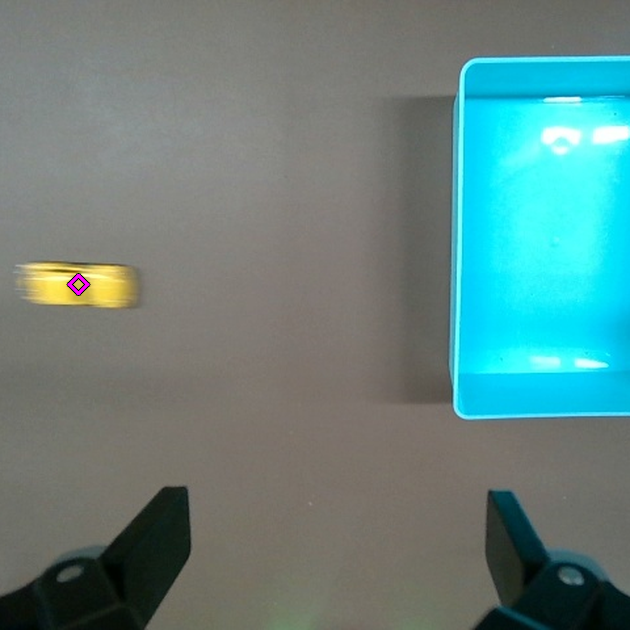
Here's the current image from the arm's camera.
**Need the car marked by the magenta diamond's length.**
approx. 13.8 centimeters

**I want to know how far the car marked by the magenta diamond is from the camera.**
approx. 55.4 centimeters

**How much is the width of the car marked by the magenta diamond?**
approx. 4.7 centimeters

